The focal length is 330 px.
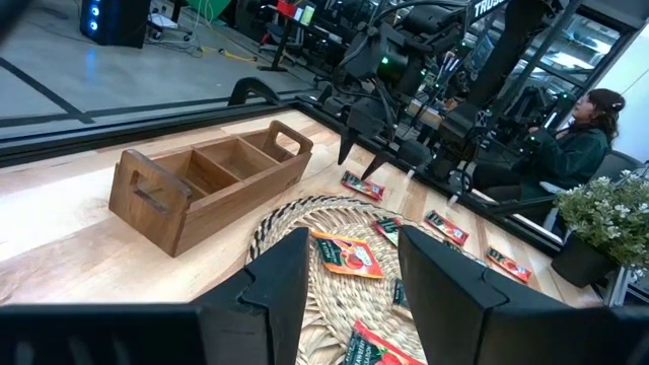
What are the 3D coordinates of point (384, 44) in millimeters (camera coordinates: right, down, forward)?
(77, -186, 428)

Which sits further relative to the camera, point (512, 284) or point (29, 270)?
point (29, 270)

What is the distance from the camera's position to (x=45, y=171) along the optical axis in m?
0.293

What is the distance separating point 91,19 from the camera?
2.912m

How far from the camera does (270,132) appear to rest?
0.473 metres

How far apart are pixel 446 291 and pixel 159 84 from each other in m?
3.212

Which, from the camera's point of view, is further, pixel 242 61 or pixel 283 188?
pixel 242 61

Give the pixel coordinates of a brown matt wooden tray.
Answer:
(203, 188)

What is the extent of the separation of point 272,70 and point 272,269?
16.580ft

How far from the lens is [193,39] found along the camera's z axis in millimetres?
4303

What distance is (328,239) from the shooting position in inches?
14.84

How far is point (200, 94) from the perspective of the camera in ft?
9.875

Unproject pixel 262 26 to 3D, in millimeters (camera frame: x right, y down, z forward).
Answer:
(-962, -2397, 4909)

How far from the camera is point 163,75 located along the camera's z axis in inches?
118.70

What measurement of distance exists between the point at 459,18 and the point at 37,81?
2.572m

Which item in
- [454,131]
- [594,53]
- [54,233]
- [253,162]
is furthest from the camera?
[594,53]

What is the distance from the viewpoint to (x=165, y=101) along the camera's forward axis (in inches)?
101.66

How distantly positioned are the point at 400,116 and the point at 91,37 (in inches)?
141.33
